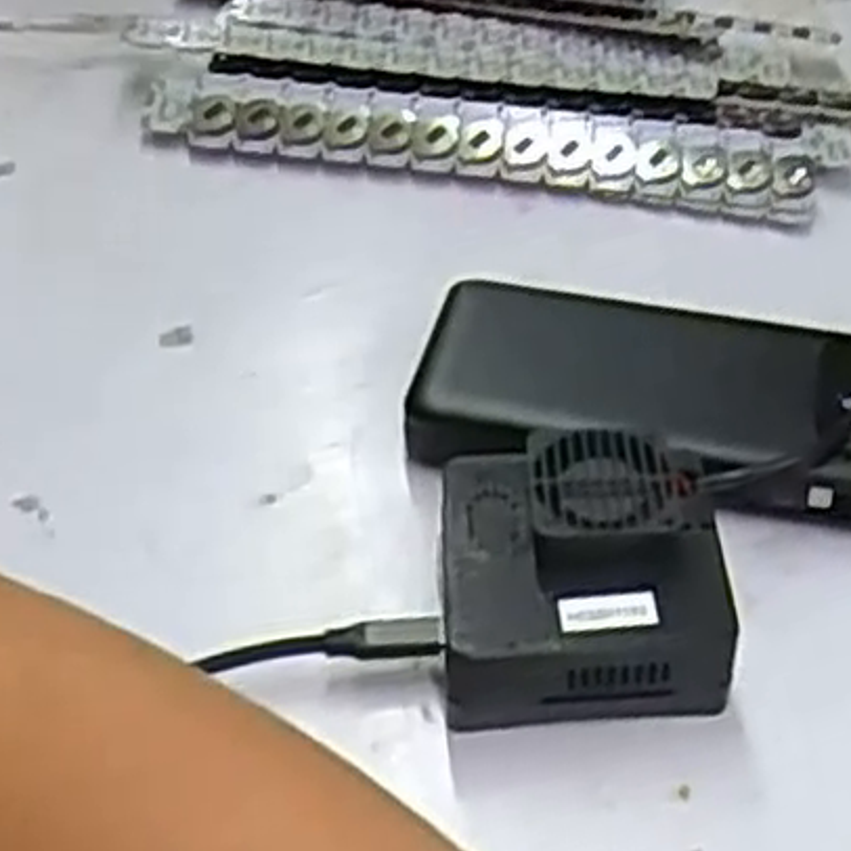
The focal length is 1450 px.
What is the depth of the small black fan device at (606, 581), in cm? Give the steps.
Endpoints: (588, 429), (588, 720)
Physical size ≈ 8.2 cm
Apparent size = 720 - 429 = 291 px
Distance = focal length × physical size / apparent size = 1450 × 8.2 / 291 = 40.9 cm
